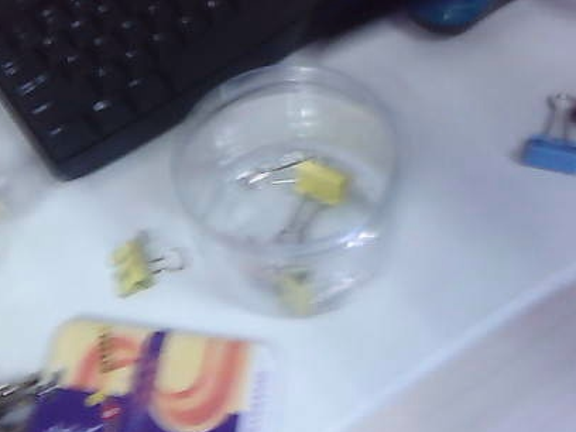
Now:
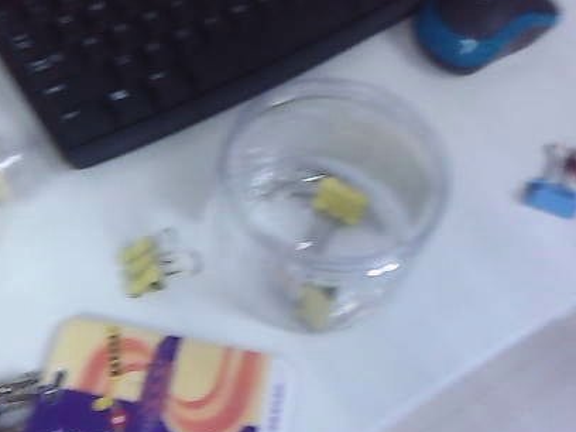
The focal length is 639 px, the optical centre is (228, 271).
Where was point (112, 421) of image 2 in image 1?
[103, 415]
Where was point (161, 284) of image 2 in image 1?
[150, 282]
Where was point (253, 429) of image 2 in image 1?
[236, 416]
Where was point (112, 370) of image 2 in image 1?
[103, 367]
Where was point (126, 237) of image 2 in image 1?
[117, 240]
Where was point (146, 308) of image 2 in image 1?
[136, 306]
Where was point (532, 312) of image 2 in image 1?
[529, 276]
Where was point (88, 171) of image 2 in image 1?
[82, 180]
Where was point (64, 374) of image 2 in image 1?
[60, 374]
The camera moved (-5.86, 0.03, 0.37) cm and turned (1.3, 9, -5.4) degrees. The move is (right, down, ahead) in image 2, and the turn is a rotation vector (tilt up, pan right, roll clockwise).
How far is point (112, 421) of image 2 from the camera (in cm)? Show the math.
Match in image 1: (103, 415)
Lens distortion: small
Without the rotation = (103, 415) rotated by (-1.3, -9, 5.4) degrees = (-21, 419)
Disparity in x = -21 - 112 = -133 px
Pixels from centre = -21 - 228 = -249 px
Depth = (focal length * move right - pixels from centre * move ahead) / disparity = (639 * (-5.86) - (-249) * 0.37) / (-133) = (-3744.54 - (-92.13)) / (-133) = -3652.41 / (-133) = 27.5 cm
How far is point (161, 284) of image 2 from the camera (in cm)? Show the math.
Match in image 1: (150, 282)
Lens distortion: small
Without the rotation = (150, 282) rotated by (-1.3, -9, 5.4) degrees = (44, 285)
Disparity in x = 44 - 161 = -117 px
Pixels from centre = 44 - 228 = -184 px
Depth = (focal length * move right - pixels from centre * move ahead) / disparity = (639 * (-5.86) - (-184) * 0.37) / (-117) = (-3744.54 - (-68.08)) / (-117) = -3676.46 / (-117) = 31.4 cm
